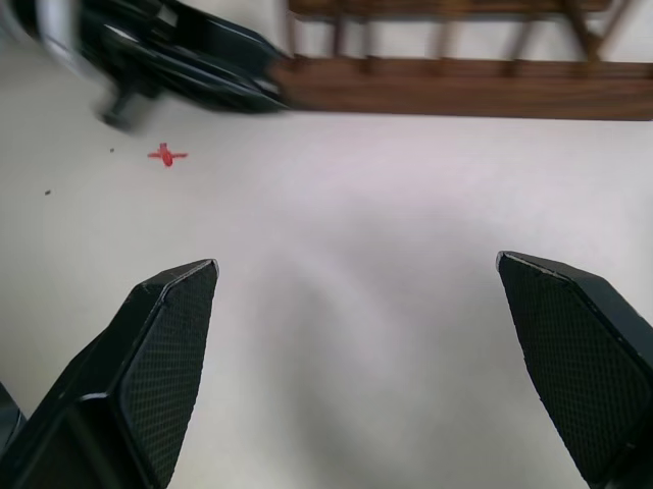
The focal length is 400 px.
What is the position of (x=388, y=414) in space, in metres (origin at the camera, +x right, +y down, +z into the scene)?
(0.023, 0.059, 0.138)

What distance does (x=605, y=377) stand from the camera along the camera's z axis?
0.064 m

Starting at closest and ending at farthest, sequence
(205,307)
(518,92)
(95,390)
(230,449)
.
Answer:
(95,390)
(205,307)
(230,449)
(518,92)

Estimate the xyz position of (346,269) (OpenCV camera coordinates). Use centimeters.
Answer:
(1.1, 1.1, 17.2)

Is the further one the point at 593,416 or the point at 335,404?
the point at 335,404

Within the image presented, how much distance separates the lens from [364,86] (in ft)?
0.713

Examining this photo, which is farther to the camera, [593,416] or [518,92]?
[518,92]

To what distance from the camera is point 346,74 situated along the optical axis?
22.1 cm

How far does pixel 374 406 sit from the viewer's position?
14.0cm

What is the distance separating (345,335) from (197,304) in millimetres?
81

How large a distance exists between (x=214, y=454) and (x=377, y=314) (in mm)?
76

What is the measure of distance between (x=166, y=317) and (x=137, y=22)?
0.190 metres

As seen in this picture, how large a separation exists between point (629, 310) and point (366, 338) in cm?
9.7

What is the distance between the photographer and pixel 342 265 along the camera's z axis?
0.571ft

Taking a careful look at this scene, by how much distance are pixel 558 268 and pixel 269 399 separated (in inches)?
4.10

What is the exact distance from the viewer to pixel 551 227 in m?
0.177

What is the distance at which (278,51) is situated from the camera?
0.230 m

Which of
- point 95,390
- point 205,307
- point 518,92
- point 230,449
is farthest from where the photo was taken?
point 518,92

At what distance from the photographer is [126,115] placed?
22.7 centimetres

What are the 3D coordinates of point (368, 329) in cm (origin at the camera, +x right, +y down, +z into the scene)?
(1.8, 3.3, 15.7)

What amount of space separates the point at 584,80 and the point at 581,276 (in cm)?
19.0

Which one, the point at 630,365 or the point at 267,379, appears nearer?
the point at 630,365

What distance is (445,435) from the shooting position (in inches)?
5.04
